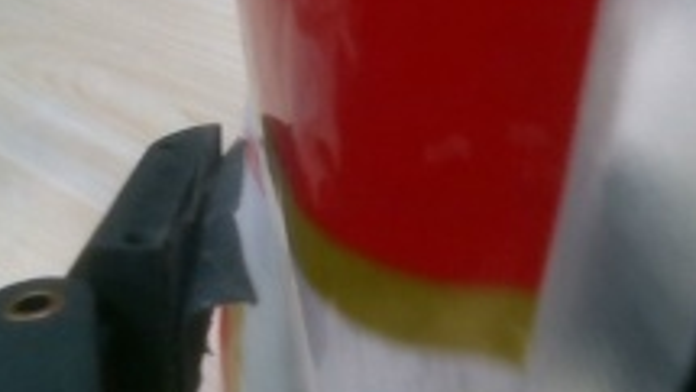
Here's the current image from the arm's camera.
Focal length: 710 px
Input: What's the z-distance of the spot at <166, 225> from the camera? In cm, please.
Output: 7.5cm
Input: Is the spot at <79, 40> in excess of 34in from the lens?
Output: no
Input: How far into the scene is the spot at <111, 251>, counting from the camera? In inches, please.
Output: 2.8in
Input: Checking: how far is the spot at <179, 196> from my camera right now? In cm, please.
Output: 8.1cm
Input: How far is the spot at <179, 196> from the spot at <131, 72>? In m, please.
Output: 0.278m
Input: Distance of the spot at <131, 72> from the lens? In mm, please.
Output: 337mm
